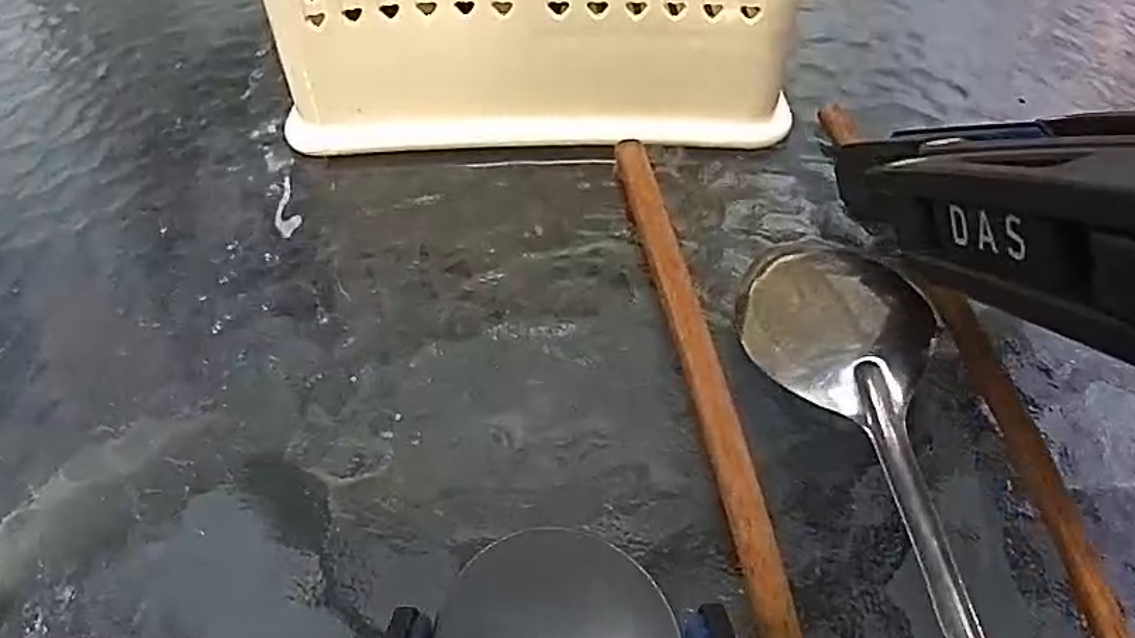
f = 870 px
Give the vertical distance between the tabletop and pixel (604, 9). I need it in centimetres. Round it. Around 4 cm.
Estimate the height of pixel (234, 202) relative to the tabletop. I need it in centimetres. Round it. Around 0 cm.
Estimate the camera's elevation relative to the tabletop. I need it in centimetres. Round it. Around 13 cm.
